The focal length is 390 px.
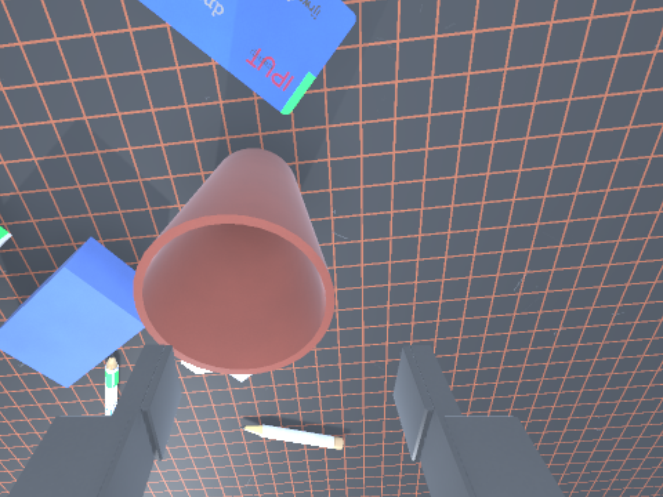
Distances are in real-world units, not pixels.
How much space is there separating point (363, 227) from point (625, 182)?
0.15 meters

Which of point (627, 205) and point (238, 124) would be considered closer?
point (238, 124)

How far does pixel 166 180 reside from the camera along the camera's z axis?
0.698 ft

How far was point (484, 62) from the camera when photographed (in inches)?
8.01

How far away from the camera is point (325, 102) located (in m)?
0.20

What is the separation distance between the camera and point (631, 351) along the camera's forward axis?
12.48 inches

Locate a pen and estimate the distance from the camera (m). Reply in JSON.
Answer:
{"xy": [296, 436], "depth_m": 0.324}

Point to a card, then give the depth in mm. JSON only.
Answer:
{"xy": [246, 8], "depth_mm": 179}

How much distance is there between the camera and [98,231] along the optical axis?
0.22m

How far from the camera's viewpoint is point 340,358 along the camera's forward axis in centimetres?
29.4

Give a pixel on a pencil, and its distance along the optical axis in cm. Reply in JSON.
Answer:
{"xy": [111, 385], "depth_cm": 27.4}

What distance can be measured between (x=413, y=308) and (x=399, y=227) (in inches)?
2.56

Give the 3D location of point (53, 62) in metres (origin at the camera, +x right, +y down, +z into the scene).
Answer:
(-0.133, -0.088, 0.179)

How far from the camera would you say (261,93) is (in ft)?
0.65

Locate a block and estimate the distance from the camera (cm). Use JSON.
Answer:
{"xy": [73, 316], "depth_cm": 21.0}

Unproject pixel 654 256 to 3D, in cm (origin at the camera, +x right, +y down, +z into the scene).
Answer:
(20.1, 0.6, 27.3)

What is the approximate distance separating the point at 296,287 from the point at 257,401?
18.0 centimetres

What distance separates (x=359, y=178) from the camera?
0.23 metres

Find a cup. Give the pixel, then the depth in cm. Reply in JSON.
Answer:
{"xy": [238, 272], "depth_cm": 19.2}

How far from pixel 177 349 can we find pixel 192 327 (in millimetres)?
14
